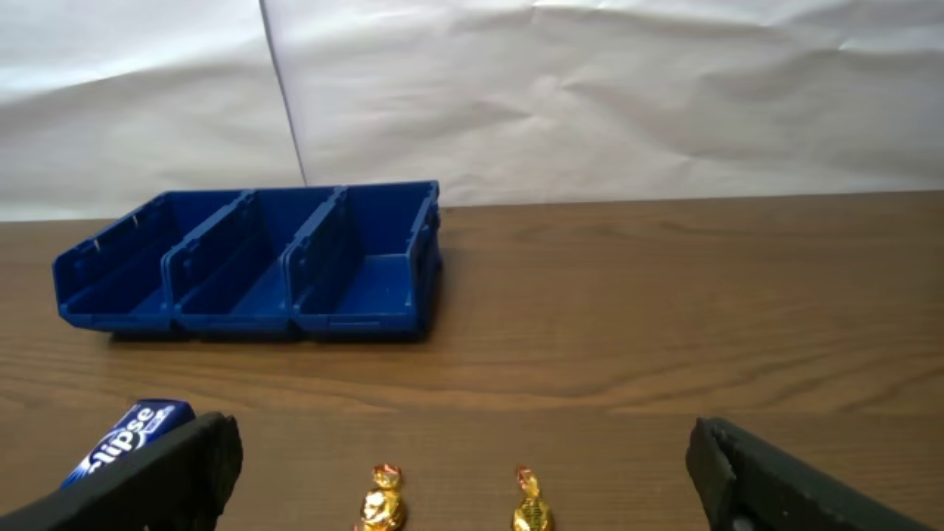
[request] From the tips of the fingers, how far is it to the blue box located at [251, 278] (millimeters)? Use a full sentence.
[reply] Distance from the claw tips to the blue box located at [251, 278] is estimated at 418 mm.
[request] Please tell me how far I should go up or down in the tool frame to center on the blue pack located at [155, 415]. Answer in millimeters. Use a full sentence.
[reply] For the arm to point straight at the blue pack located at [155, 415], its up/down shift in gripper coordinates is 149 mm down.
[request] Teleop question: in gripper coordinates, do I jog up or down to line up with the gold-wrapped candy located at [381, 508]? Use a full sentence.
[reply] For pointing at the gold-wrapped candy located at [381, 508], the required vertical shift in the gripper's own frame is down.
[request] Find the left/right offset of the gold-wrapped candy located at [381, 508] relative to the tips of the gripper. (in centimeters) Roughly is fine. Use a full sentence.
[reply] Relative to the jaws, the side-to-side position of the gold-wrapped candy located at [381, 508] is 5 cm to the left.
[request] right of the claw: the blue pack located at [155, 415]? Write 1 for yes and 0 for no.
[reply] 0
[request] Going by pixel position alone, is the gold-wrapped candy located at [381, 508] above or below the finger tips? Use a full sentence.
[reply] In the shot, the gold-wrapped candy located at [381, 508] is below the finger tips.
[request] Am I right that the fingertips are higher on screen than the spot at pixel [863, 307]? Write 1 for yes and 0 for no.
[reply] 0.
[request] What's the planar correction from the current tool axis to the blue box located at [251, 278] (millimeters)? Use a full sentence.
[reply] To center the blue box located at [251, 278] on the tool axis, the gripper moves 215 mm to the left and 151 mm down.
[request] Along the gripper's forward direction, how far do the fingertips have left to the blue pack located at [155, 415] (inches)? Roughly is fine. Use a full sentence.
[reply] The approach depth from the fingertips to the blue pack located at [155, 415] is about 6 in.
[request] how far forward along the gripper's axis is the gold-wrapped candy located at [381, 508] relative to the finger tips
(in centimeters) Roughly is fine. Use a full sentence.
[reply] The approach depth from the fingertips to the gold-wrapped candy located at [381, 508] is about 9 cm.
